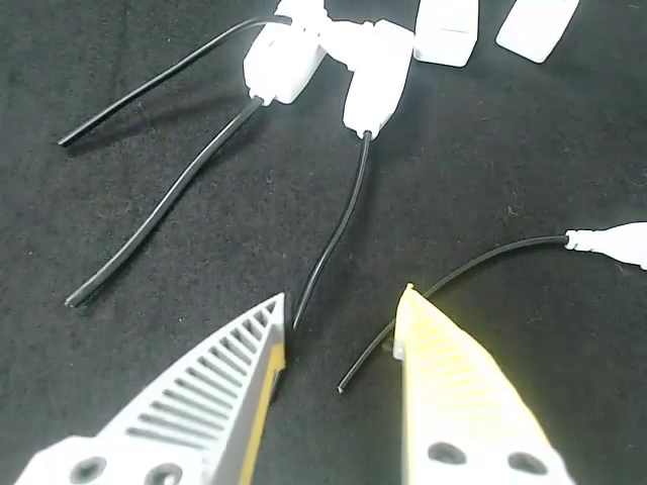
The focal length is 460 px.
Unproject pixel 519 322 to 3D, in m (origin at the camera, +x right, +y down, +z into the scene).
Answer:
(0.089, 0.037, 0.200)

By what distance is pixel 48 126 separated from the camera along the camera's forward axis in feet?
0.733

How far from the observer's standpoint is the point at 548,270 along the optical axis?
20.9 cm

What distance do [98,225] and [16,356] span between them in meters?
0.062

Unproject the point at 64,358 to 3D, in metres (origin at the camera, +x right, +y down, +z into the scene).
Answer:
(-0.100, 0.049, 0.187)

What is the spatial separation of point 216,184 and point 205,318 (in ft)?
0.208

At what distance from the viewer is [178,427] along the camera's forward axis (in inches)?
3.16

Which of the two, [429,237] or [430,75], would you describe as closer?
[429,237]

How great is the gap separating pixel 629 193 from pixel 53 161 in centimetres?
27.7

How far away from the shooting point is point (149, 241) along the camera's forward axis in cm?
20.5

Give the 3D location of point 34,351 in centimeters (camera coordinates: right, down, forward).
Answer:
(-11.3, 4.6, 18.7)

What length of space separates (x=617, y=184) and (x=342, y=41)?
15.1 centimetres

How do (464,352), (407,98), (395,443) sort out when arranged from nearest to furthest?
1. (464,352)
2. (395,443)
3. (407,98)

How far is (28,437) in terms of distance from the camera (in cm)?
17.6

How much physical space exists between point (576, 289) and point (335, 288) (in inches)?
4.26

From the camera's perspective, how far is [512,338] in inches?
7.76

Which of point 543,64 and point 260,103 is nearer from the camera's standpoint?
point 260,103

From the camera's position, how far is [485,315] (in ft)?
0.657

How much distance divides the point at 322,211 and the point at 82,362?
0.119 meters

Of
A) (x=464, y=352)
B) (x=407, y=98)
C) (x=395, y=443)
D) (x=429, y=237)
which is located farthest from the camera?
(x=407, y=98)

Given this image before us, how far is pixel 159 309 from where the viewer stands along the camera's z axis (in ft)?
0.639

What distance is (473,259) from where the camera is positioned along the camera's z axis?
20.9cm

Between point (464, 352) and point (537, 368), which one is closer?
point (464, 352)
